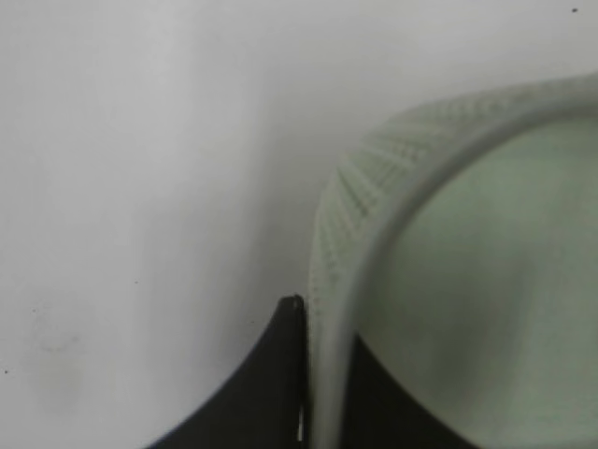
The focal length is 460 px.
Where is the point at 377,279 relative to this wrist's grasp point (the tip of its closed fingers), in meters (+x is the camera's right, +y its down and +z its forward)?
(0.027, -0.009, 0.053)

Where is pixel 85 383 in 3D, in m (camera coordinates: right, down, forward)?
(-0.107, 0.087, 0.232)

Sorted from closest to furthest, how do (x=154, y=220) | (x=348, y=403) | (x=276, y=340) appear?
1. (x=348, y=403)
2. (x=276, y=340)
3. (x=154, y=220)

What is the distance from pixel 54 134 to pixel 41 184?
2.3 cm

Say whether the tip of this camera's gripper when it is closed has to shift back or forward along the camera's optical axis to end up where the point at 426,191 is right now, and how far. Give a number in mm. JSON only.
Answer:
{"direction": "forward", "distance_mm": 48}

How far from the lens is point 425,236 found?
0.17 metres

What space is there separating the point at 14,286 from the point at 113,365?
0.06m

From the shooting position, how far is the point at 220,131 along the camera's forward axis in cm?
19.9

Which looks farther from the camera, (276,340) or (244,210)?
(244,210)

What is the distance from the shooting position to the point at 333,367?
85mm

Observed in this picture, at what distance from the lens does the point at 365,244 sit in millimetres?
168

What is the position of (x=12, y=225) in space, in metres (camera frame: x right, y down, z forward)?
(-0.126, 0.007, 0.204)

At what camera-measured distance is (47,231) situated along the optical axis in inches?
8.10

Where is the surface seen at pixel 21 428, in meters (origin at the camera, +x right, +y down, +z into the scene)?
(-0.144, 0.114, 0.239)

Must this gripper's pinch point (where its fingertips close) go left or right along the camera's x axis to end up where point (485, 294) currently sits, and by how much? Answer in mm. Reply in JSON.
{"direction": "right", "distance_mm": 69}

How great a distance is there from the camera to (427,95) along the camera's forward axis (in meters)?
0.20

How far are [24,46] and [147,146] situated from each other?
58 millimetres

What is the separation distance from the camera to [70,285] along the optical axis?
0.705 feet

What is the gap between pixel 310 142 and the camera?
8.05 inches

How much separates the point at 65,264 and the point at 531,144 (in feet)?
0.66

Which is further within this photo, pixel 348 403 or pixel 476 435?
pixel 476 435

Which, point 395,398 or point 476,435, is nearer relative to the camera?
point 395,398

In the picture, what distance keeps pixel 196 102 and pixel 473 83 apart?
0.12m

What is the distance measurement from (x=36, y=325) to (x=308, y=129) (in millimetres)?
158

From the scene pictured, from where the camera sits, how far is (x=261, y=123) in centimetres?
20.0

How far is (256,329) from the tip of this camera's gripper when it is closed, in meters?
0.12

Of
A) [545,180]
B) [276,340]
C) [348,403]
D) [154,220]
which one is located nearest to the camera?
[348,403]
